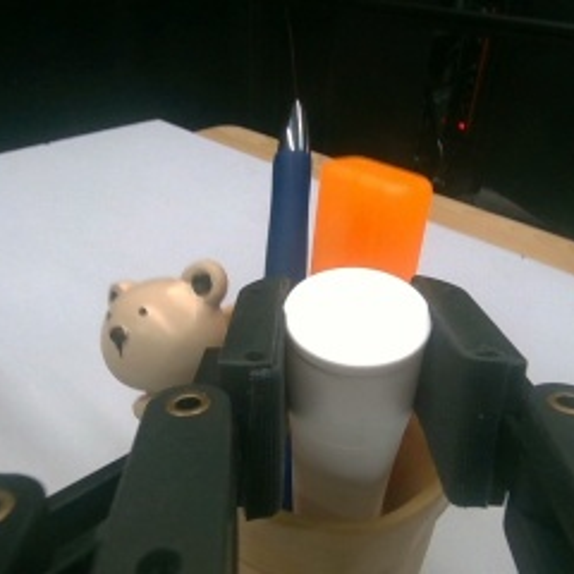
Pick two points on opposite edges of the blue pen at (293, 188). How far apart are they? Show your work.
Real size ≈ 1.1 cm
Opposite edges: (270, 187), (308, 189)
Size in the image = √((308 − 270)² + (189 − 187)²) = 38 px
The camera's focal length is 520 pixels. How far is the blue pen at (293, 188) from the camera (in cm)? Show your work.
Depth = focal length × real size / size in the image = 520 × 1.1 / 38 = 15.1 cm
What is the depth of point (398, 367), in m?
0.079
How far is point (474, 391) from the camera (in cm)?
7.1
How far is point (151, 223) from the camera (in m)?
0.356
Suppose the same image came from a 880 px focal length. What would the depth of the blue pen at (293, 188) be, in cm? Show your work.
Depth = focal length × real size / size in the image = 880 × 1.1 / 38 = 25.5 cm
